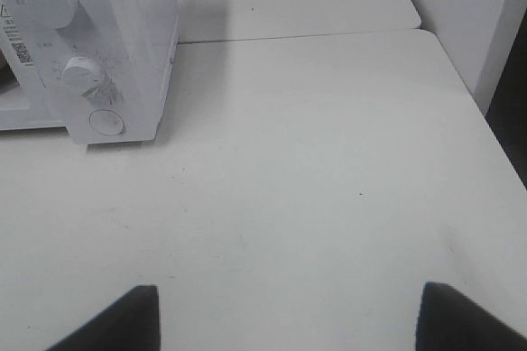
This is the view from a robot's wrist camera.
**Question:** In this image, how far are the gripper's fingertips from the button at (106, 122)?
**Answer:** 44.3 cm

